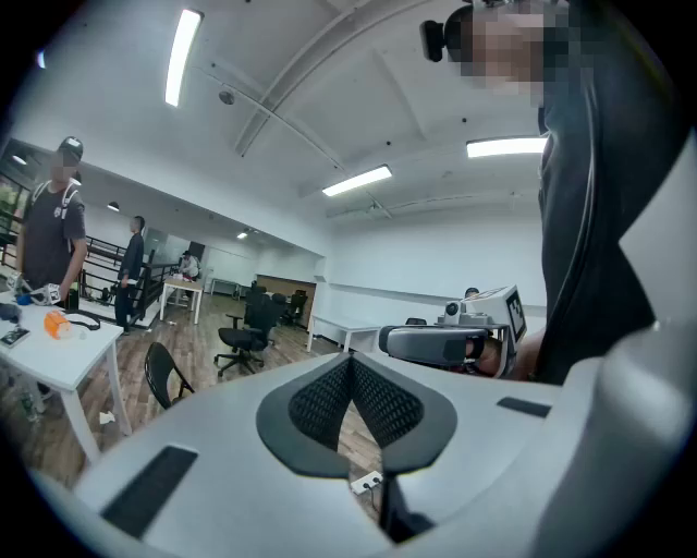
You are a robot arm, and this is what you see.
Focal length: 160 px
From this vantage point, how far off is the spot at (235, 319)? No need to be exact.
I'd estimate 7 feet.
Along the viewing direction, how far away is the spot at (233, 144)? No need to be exact.
About 7 feet.
Report the depth value at the spot at (221, 257). No need to be exact.
The depth is 17 feet.
